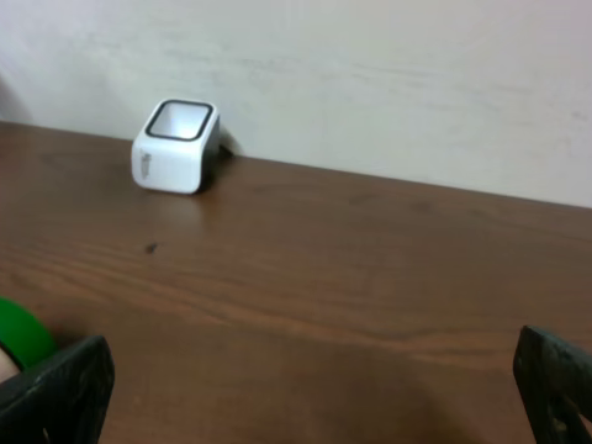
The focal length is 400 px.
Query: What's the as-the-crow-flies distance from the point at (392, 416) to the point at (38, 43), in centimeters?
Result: 68.6 cm.
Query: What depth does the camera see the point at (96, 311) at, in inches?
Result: 12.9 in.
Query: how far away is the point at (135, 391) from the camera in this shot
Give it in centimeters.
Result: 26.7 cm.
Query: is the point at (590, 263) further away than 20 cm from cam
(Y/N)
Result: Y.
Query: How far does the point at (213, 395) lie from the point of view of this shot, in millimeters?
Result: 269 mm.
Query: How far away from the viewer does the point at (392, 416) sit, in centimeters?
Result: 26.4 cm.
